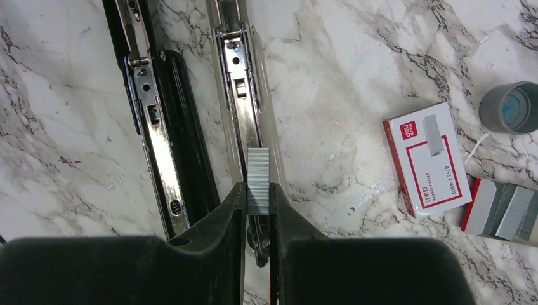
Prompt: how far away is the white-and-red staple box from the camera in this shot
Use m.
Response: 0.176

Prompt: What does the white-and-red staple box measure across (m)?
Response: 0.041

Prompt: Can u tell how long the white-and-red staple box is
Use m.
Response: 0.068

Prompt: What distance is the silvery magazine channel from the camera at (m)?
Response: 0.159

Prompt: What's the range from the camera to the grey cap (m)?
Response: 0.169

